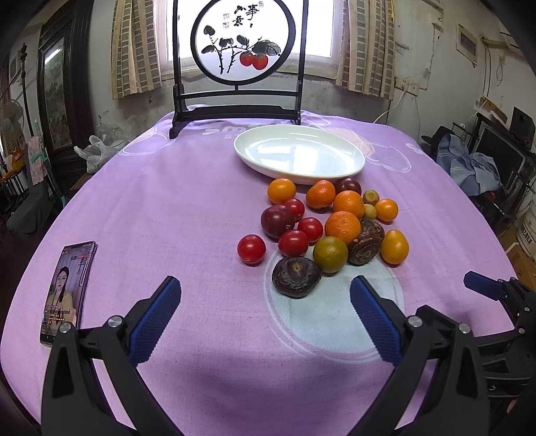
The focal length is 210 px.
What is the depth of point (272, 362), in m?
0.14
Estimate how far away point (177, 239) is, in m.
0.24
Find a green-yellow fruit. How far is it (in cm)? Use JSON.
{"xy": [330, 253], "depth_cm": 19.4}
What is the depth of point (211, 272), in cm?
20.8
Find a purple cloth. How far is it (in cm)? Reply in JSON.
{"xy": [167, 201], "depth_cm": 28.8}
